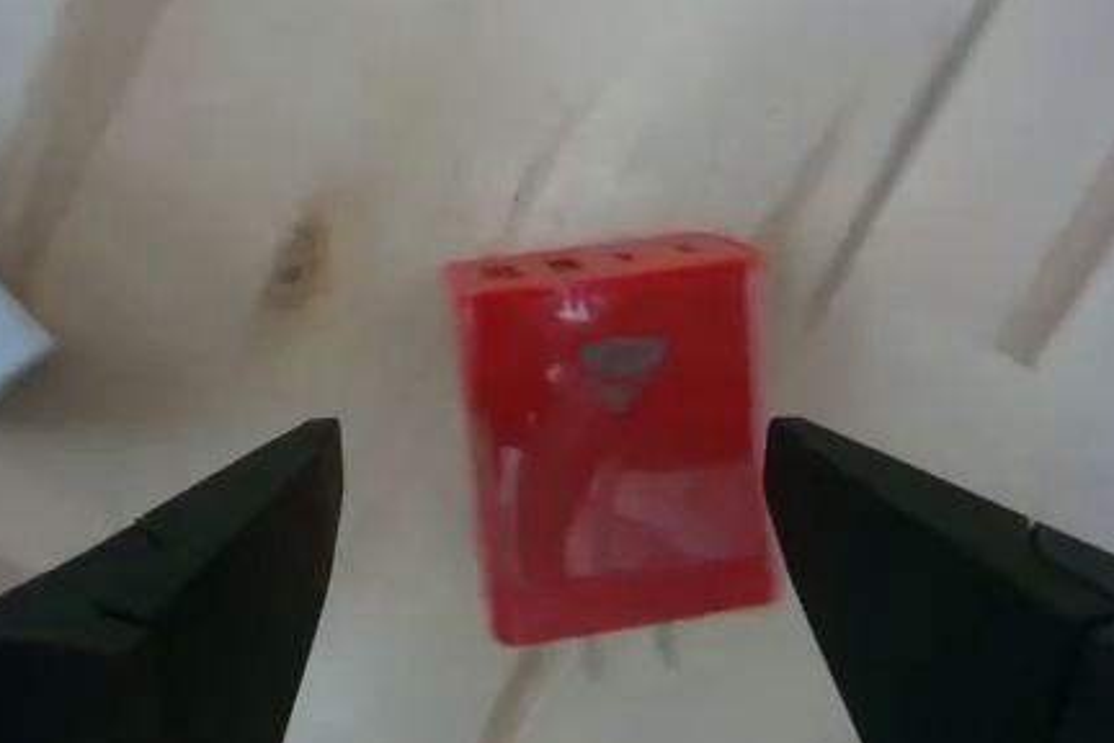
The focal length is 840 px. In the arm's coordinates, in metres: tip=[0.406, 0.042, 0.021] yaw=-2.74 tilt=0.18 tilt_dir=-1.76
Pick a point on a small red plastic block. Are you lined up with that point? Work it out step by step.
Small red plastic block: pixel (615, 437)
Where the gripper would land: (557, 438)
Gap right in the picture: about 0.008 m
Gap up in the picture: about 0.000 m
Picture right, in the arm's axes = (cos(yaw), sin(yaw)) = (cos(-2.74), sin(-2.74)) = (-0.920, -0.391)
Picture up, in the arm's axes = (-sin(yaw), cos(yaw)) = (0.391, -0.920)
Move = gap right * picture right + gap up * picture up = 0.008 * (-0.920, -0.391) + 0.000 * (0.391, -0.920) = (-0.007, -0.003) m
New position = tip + move = (0.406, 0.042) + (-0.007, -0.003) = (0.399, 0.039) m
Length of the move = sqrt((-0.007)^2 + (-0.003)^2) = 0.008 m
Lined up (within 0.02 m)? 0.008 < 0.02, so yes
